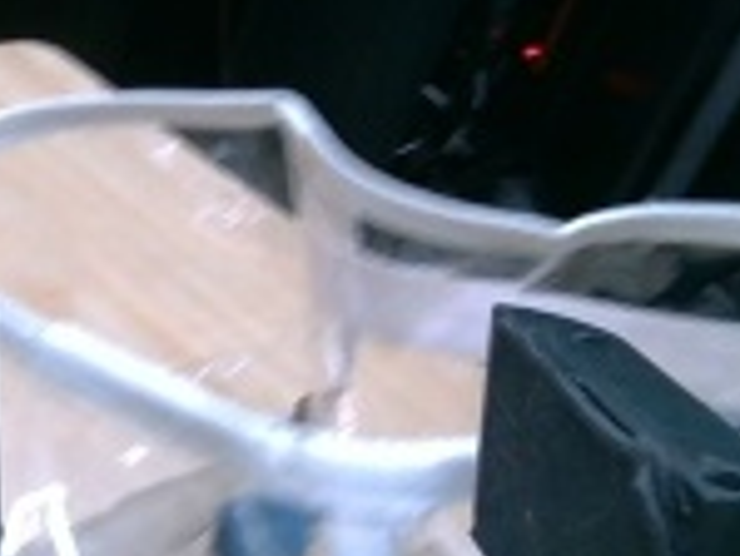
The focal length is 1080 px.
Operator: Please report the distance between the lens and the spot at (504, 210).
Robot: approx. 225.2 centimeters
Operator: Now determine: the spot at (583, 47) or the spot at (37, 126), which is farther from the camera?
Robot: the spot at (583, 47)
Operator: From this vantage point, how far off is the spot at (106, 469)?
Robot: approx. 40.9 centimeters
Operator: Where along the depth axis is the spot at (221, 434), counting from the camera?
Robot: approx. 17.0 centimeters
